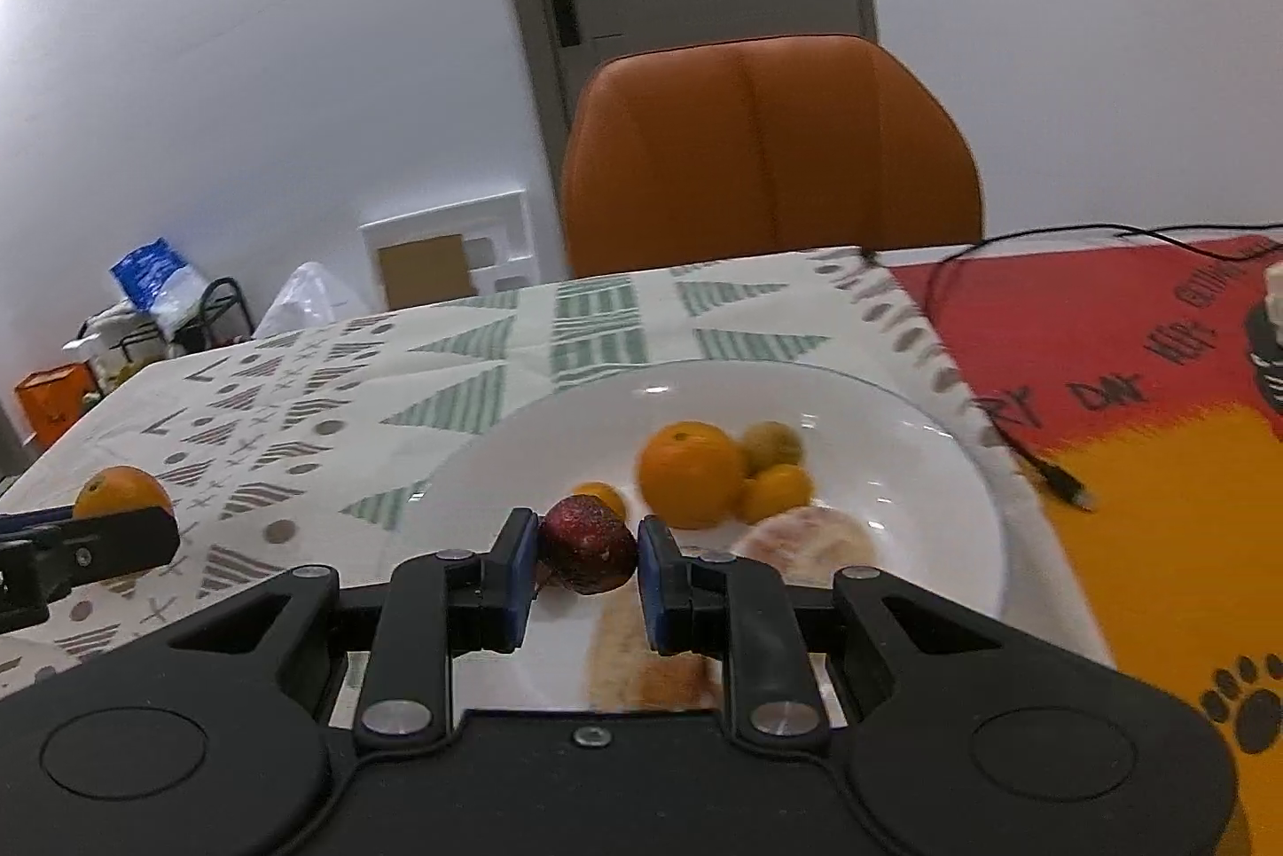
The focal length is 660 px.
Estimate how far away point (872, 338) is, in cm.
34.1
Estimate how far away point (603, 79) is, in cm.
68.5
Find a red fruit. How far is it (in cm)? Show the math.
Pixel: (588, 546)
Endpoints: (571, 493), (601, 593)
Size in the image = √((601 - 571)² + (593 - 493)²) = 104 px
Real size ≈ 2.2 cm
Depth = focal length × real size / size in the image = 660 × 2.2 / 104 = 14.0 cm
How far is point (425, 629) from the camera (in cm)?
7.4
